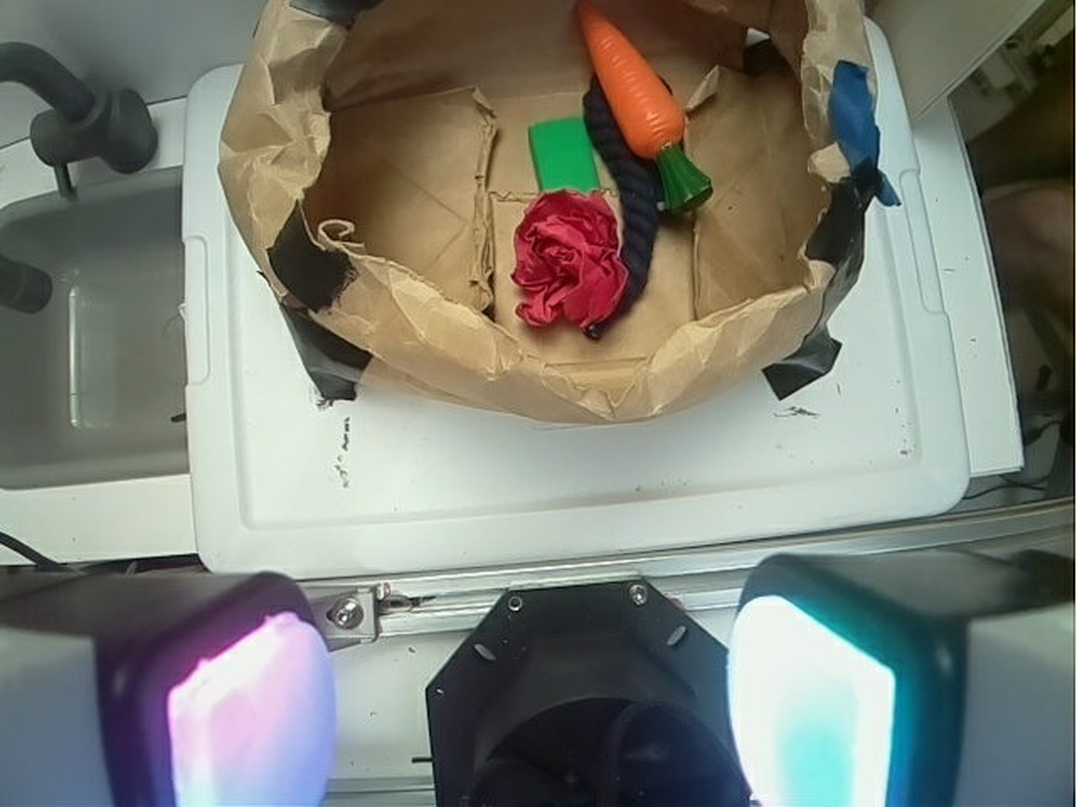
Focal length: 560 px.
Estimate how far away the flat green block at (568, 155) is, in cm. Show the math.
True size ≈ 3.2 cm
Opposite edges: (532, 162), (593, 152)
Size in the image = √((593 - 532)² + (162 - 152)²) = 62 px
Depth = focal length · true size / size in the image = 560 · 3.2 / 62 = 28.9 cm
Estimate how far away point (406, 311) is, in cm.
16.9
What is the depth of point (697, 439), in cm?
28.4
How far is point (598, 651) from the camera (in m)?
0.243
